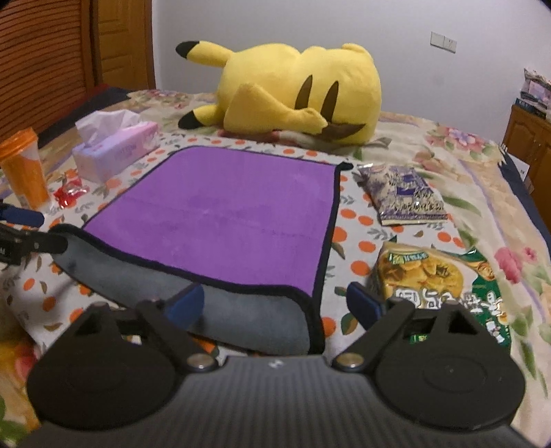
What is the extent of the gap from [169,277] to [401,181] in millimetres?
320

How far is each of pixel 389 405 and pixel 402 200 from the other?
318 mm

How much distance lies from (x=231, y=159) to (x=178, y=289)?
26.9cm

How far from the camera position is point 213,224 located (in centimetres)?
28.3

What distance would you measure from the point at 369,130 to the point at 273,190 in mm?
311

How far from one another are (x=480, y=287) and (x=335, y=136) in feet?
1.341

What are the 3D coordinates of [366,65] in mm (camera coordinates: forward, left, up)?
(441, -192, 343)

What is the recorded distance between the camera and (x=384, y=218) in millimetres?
302

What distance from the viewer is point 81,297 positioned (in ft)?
0.628

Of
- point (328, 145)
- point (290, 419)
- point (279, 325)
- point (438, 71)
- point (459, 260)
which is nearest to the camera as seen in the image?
point (290, 419)

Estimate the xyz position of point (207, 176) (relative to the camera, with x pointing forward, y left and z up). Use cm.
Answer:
(36.5, 10.3, 7.4)

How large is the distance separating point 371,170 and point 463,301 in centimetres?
23.9

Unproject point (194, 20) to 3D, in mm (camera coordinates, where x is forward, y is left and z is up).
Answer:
(1268, 571, 1422)

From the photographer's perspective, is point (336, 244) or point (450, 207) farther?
point (450, 207)

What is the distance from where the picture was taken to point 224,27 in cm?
127.6

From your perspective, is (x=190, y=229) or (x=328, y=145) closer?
(x=190, y=229)

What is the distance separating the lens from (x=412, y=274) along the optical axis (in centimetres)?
18.9

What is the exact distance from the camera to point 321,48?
493 millimetres

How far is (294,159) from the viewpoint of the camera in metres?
0.422

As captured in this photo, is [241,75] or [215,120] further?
[215,120]

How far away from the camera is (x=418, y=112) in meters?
1.299

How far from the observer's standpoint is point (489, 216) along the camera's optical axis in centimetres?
36.2

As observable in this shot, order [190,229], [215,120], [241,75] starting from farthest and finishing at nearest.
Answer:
[215,120]
[241,75]
[190,229]
